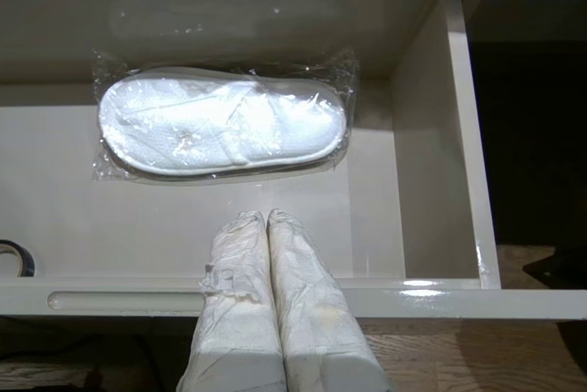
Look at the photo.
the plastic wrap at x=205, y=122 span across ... 13.5 centimeters.
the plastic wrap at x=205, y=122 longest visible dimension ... 28.4 centimeters.
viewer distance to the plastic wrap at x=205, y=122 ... 49.7 centimeters.
